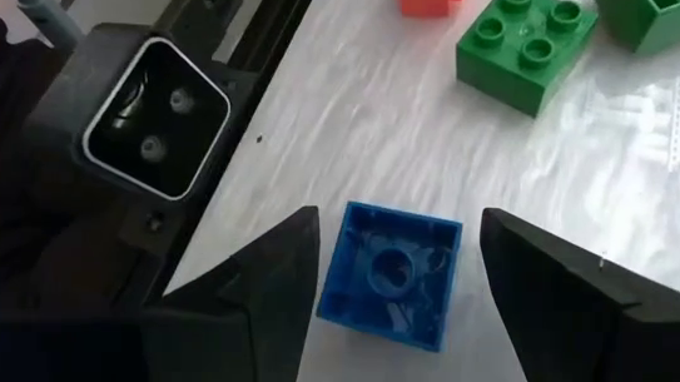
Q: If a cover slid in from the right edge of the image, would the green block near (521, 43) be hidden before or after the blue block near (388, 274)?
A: before
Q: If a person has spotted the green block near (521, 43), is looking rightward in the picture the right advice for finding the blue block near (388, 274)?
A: no
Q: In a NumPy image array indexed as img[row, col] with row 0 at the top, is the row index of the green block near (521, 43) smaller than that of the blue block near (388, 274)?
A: yes
